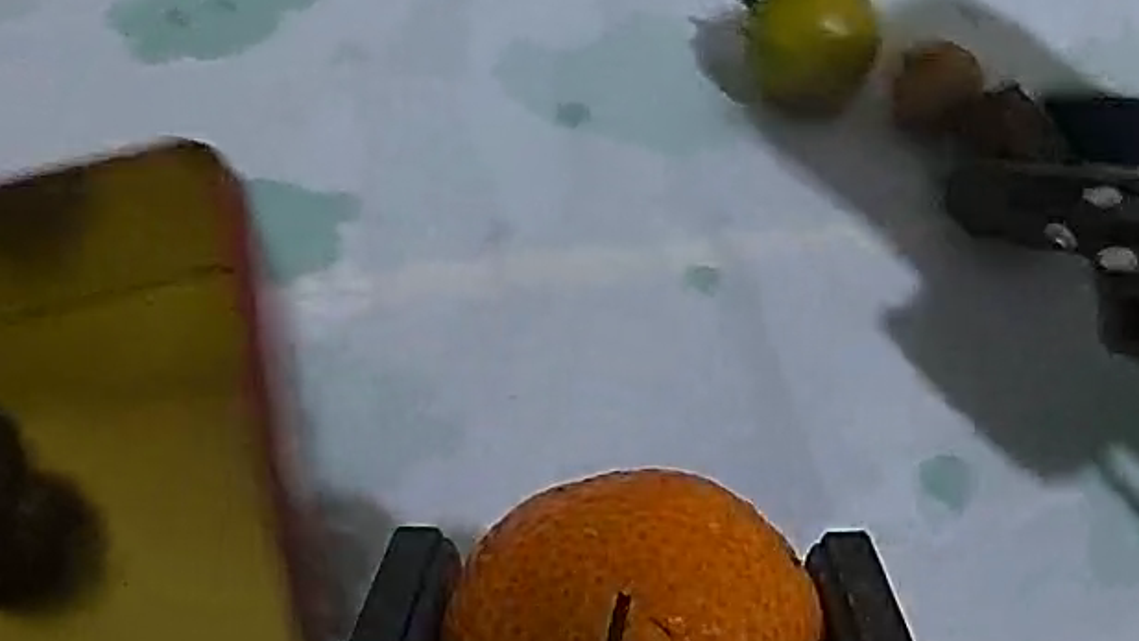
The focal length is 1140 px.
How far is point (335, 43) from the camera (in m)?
0.31
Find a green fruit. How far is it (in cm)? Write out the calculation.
Location: (809, 26)
Endpoints: (749, 51), (878, 30)
Span in pixels = √((878 − 749)² + (51 − 30)²) = 131 px
True span ≈ 3.3 cm
Depth = focal length × true span ÷ span in pixels = 1140 × 3.3 ÷ 131 = 28.7 cm
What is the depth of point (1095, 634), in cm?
21.2
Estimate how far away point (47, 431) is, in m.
0.23
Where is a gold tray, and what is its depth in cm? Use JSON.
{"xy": [91, 302], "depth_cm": 25.2}
